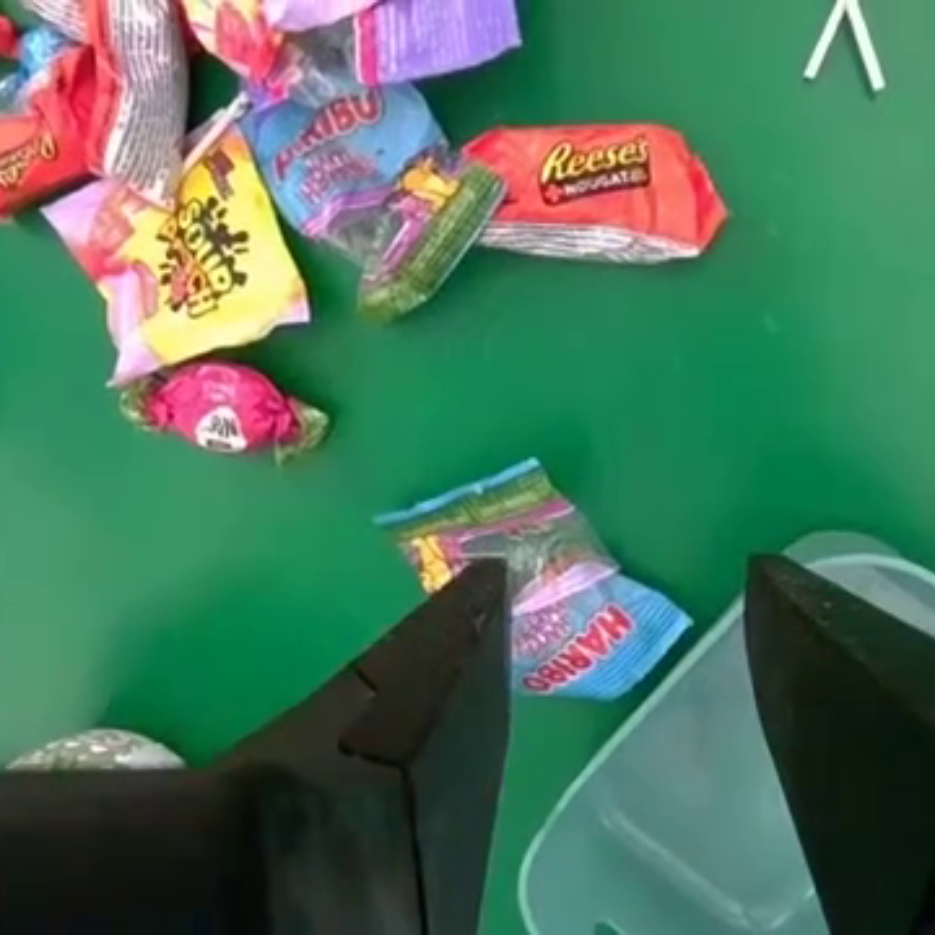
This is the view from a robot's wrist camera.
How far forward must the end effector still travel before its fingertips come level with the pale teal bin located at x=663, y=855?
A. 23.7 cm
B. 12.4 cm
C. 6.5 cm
B.
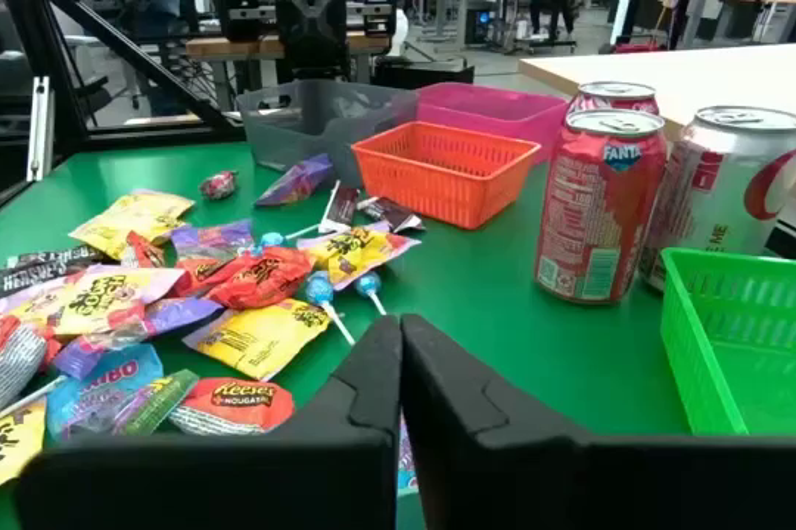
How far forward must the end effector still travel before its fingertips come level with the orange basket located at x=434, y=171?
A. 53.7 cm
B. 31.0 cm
B.
